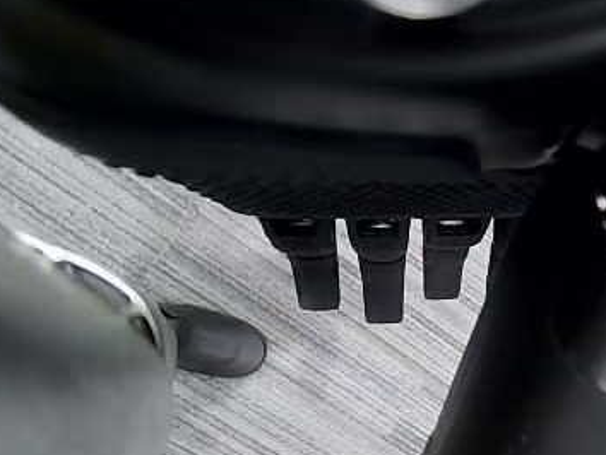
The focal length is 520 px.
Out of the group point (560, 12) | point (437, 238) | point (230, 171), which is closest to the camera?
point (560, 12)

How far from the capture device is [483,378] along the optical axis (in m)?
0.06

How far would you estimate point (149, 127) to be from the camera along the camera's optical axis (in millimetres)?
68

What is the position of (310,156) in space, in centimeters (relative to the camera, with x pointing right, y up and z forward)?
(0.1, 0.9, 7.1)

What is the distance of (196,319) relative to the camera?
54.4 cm

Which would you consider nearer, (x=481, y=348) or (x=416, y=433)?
(x=481, y=348)

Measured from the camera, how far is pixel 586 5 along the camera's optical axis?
4.7 cm

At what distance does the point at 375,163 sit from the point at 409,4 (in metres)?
0.02

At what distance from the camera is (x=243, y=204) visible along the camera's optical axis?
0.10m

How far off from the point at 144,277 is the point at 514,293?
56.8 cm

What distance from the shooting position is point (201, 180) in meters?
0.08

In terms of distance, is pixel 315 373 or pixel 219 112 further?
pixel 315 373

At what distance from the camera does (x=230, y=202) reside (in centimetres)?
9.5

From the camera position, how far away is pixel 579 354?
0.161 feet

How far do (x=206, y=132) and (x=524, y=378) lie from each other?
0.156 feet

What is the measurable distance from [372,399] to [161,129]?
57.4 centimetres

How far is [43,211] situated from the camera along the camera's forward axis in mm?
603

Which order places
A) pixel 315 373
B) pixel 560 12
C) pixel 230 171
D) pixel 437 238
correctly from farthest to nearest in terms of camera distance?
pixel 315 373 → pixel 437 238 → pixel 230 171 → pixel 560 12

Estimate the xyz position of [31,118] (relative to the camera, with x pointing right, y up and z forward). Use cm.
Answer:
(-3.1, 1.2, 7.2)

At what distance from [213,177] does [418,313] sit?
0.56 m

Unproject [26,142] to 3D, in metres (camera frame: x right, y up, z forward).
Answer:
(-0.266, 0.078, 0.612)

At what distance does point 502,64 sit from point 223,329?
1.706 ft

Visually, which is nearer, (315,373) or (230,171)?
(230,171)
